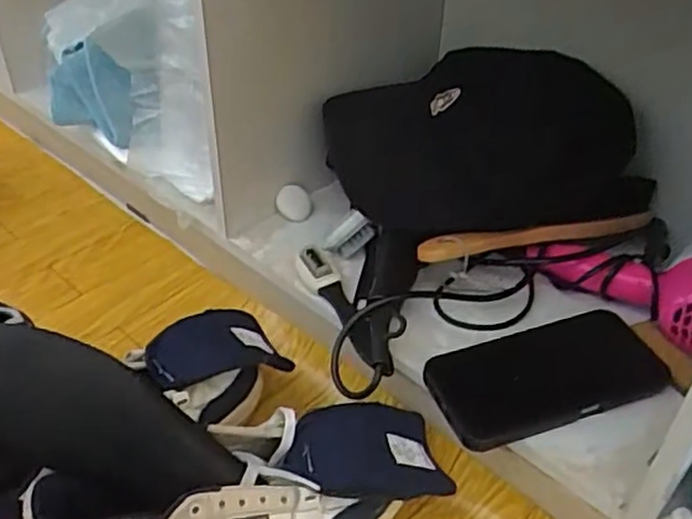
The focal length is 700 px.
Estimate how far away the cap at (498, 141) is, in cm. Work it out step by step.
Endpoints: (327, 150), (635, 129)
Physical span ~ 26.7 cm
Span in pixels = sqrt((635 - 327)**2 + (150 - 129)**2) = 309 px
Depth = focal length * physical span / span in pixels = 700 * 26.7 / 309 = 60.5 cm
